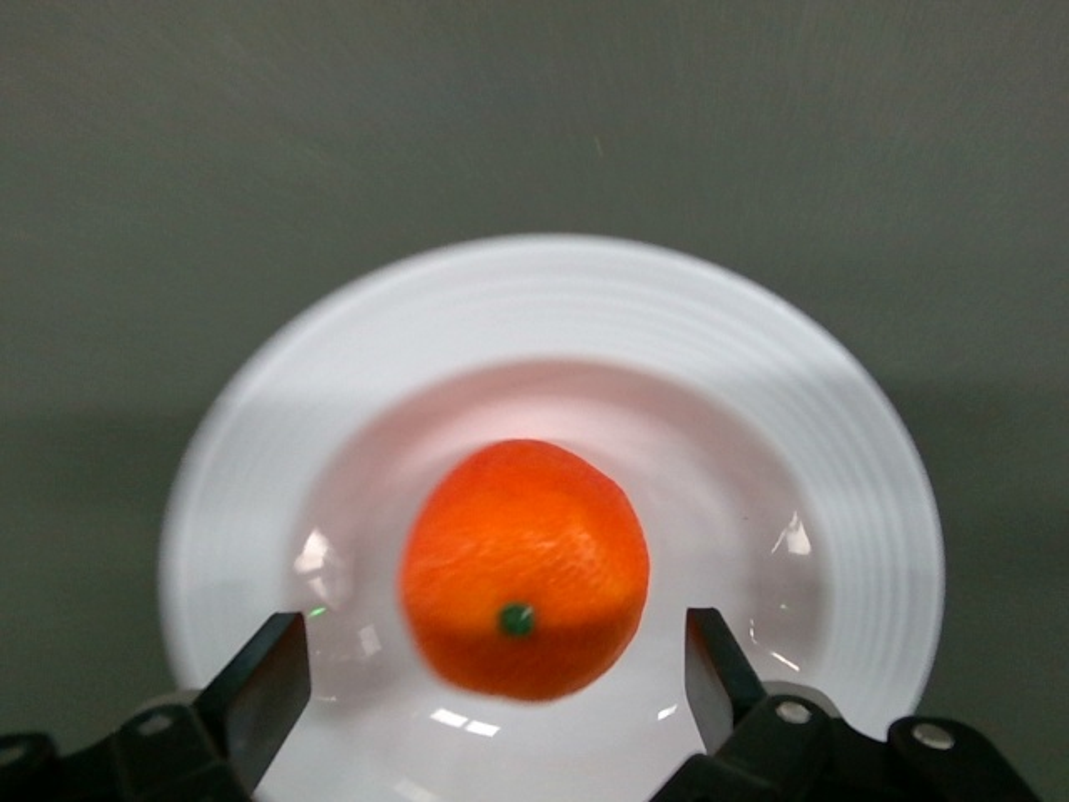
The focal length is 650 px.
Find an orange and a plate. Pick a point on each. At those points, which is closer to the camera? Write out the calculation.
Orange: pixel (525, 563), depth ≈ 15.1 cm
Plate: pixel (765, 463), depth ≈ 19.3 cm
Compare the depths: 15.1 < 19.3
Closer to the camera: orange
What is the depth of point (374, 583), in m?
0.21
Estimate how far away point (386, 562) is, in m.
0.21
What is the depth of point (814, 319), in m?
0.20
